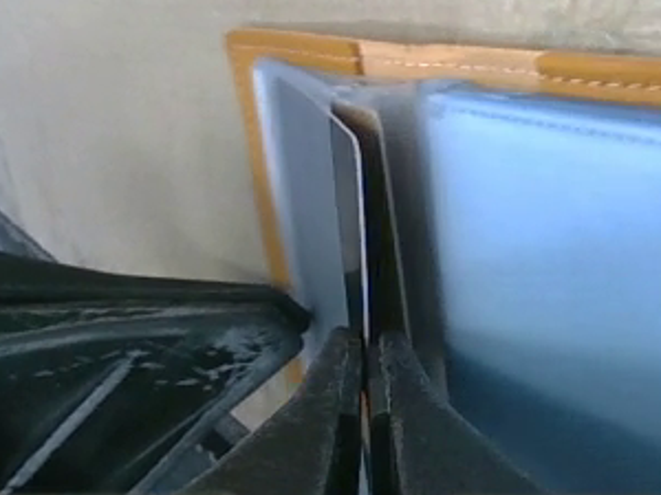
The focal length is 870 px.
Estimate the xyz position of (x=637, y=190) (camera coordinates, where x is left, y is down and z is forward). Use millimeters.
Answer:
(-34, -6, 95)

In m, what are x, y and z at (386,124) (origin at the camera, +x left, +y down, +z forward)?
(-0.009, -0.019, 0.135)

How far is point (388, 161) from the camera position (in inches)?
5.38

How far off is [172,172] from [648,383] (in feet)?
0.631

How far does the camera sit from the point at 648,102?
0.332ft

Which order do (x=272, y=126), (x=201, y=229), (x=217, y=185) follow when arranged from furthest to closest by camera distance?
(x=201, y=229), (x=217, y=185), (x=272, y=126)

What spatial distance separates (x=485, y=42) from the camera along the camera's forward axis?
0.424ft

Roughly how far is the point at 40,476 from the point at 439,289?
11.1cm

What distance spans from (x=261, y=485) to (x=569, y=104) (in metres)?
0.058

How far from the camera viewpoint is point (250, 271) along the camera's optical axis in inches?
9.49

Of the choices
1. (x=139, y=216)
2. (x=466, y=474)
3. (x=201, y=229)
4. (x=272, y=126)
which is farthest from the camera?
(x=139, y=216)

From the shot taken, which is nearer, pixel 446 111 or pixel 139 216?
pixel 446 111

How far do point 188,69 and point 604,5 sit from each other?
0.471 ft

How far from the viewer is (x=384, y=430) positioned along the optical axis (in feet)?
0.320

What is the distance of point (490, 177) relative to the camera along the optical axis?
116 millimetres

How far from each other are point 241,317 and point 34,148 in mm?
283

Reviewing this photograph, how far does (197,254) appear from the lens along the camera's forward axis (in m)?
0.274

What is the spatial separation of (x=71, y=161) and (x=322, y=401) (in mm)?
295

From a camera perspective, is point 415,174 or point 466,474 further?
point 415,174

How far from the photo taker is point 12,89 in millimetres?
427

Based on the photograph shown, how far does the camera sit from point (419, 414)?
0.101 meters

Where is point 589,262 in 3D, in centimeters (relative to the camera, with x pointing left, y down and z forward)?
(-3.2, 0.2, 10.5)
